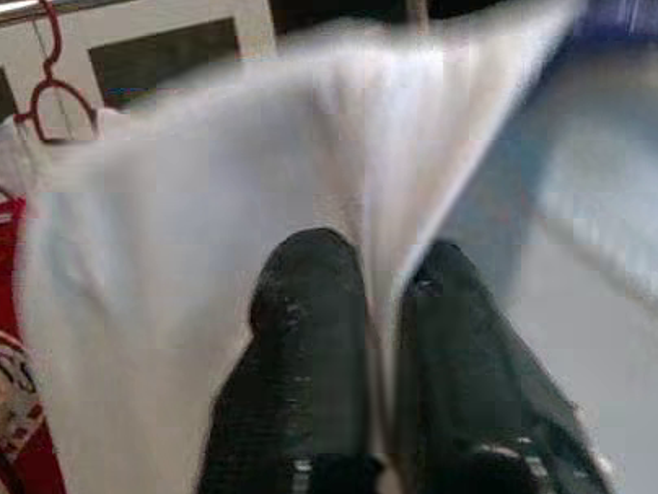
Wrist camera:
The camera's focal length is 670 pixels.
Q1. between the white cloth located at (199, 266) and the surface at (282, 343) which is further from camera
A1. white cloth located at (199, 266)

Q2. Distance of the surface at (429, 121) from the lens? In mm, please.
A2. 94

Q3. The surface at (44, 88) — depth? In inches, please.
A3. 22.7

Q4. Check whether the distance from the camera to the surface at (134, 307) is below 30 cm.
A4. Yes

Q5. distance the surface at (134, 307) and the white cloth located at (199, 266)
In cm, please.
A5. 1.7

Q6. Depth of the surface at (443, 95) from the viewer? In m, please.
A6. 0.096

